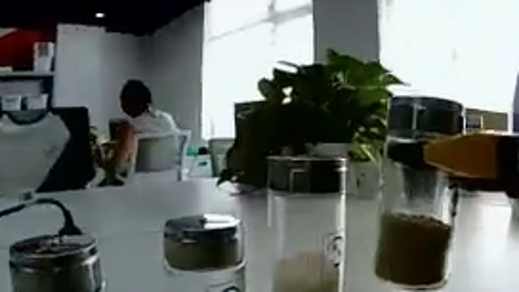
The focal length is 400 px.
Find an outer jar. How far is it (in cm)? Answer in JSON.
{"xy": [304, 184], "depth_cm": 25.6}
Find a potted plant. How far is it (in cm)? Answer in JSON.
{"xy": [317, 107], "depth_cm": 91.4}
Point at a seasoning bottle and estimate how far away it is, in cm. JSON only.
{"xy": [203, 247], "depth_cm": 20.4}
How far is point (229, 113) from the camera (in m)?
4.03
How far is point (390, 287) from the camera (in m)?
0.35
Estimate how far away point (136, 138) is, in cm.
253.9
